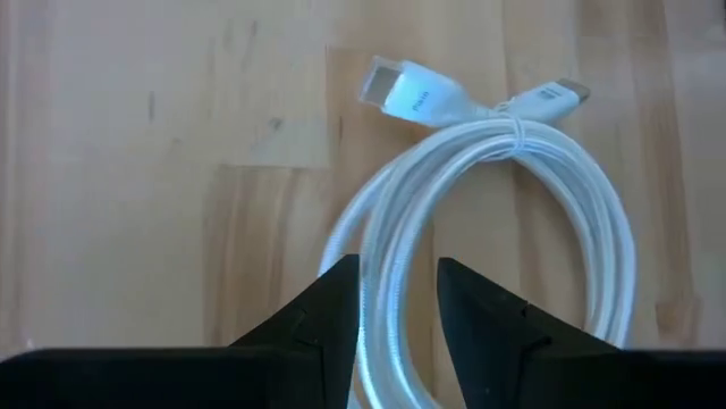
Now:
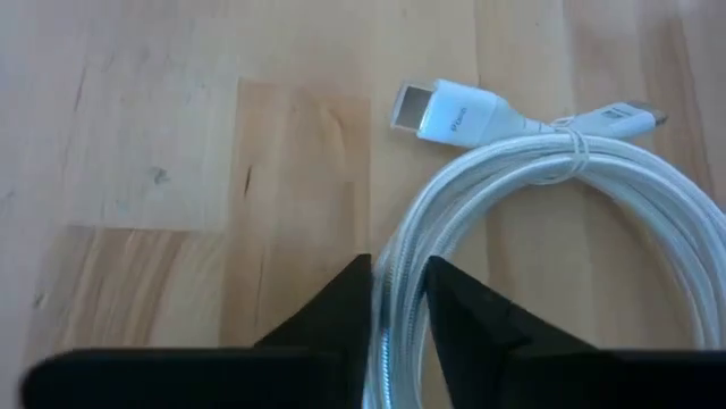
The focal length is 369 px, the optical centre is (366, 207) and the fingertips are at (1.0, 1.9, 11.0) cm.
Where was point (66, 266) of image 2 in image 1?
[221, 199]
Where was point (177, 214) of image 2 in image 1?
[293, 154]
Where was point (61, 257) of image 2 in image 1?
[217, 192]
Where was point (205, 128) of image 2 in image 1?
[306, 87]
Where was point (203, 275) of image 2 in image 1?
[316, 201]
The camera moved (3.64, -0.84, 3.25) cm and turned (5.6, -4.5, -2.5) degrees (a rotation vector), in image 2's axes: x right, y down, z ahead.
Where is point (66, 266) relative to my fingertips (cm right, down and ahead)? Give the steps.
In image 1: (221, 199)
Lens distortion: small
Without the rotation = (221, 199) rotated by (-5.6, 4.5, 2.5) degrees = (253, 229)
Shift in x = 253 - 66 = 187 px
Pixels from centre = 253 - 366 = -113 px
Depth = (focal length * move right - pixels from centre * move ahead) / shift = (369 * 3.64 - (-113) * 3.25) / 187 = (1343.16 - (-367.25)) / 187 = 1710.41 / 187 = 9.1 cm
Right of the camera = (x - centre x) * depth / focal length = (66 - 366) * 9.1 / 369 = -7.4 cm
Down from the camera = (y - centre y) * depth / focal length = (266 - 207) * 9.1 / 369 = 1.5 cm
Offset = (right, down, depth) - fingertips = (-7.4, 1.5, 9.1) - (1.0, 1.9, 11.0) = (-8.4, -0.4, -1.9) cm
Would the fingertips close on that exact spot? no
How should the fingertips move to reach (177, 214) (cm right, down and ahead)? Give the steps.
In image 1: (293, 154)
Lens distortion: small
Without the rotation = (293, 154) rotated by (-5.6, 4.5, 2.5) degrees = (325, 188)
Shift in x = 325 - 177 = 148 px
Pixels from centre = 325 - 366 = -41 px
Depth = (focal length * move right - pixels from centre * move ahead) / shift = (369 * 3.64 - (-41) * 3.25) / 148 = (1343.16 - (-133.25)) / 148 = 1476.41 / 148 = 10.0 cm
Right of the camera = (x - centre x) * depth / focal length = (177 - 366) * 10.0 / 369 = -5.1 cm
Down from the camera = (y - centre y) * depth / focal length = (214 - 207) * 10.0 / 369 = 0.2 cm
Offset = (right, down, depth) - fingertips = (-5.1, 0.2, 10.0) - (1.0, 1.9, 11.0) = (-6.1, -1.7, -1.0) cm
Would the fingertips close on that exact spot? no
